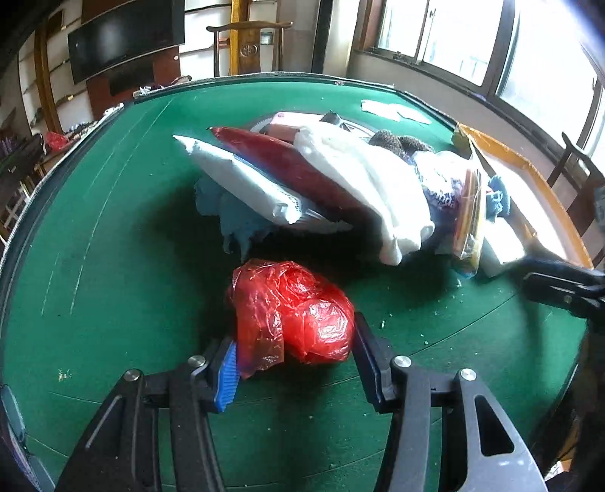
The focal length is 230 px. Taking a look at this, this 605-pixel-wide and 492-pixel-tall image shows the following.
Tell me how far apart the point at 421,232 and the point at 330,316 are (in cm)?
7.7

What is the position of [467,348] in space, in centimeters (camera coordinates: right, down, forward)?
(12.6, 6.9, 13.3)

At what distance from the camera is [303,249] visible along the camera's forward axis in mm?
165

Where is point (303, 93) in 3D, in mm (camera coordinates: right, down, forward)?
(8, -374, 440)

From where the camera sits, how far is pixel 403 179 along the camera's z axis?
13.1 cm

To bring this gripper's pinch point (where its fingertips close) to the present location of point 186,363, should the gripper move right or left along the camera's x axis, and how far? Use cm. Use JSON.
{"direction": "left", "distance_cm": 4.2}

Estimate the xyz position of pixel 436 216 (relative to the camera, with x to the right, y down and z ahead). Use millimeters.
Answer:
(100, -30, 149)

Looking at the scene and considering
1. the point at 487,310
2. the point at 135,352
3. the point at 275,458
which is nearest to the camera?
the point at 275,458

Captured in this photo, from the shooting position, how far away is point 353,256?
0.168m

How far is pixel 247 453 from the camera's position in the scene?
0.089 m

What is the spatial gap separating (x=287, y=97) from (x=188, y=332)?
475mm

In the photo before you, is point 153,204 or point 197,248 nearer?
point 197,248

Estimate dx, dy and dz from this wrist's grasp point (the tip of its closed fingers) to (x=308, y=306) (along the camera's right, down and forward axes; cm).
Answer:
(0.4, -1.3, -3.0)

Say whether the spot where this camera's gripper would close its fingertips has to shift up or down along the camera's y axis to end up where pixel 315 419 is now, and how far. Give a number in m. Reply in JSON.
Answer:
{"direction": "down", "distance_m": 0.054}

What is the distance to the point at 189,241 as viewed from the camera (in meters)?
0.168

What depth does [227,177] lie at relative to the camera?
12.4 cm

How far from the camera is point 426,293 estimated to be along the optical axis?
6.28 inches

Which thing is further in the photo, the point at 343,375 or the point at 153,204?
the point at 153,204

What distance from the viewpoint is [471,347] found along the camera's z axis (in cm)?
13.3

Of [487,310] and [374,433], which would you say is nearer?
[374,433]

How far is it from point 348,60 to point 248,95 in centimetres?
191.3

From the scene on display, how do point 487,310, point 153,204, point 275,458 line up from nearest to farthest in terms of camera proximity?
point 275,458
point 487,310
point 153,204

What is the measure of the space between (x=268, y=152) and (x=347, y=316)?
102 mm

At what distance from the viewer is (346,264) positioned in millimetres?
164

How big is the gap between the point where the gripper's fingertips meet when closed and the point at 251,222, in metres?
0.062

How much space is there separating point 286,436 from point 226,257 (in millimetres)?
124

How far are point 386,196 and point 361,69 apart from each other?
2.270 metres
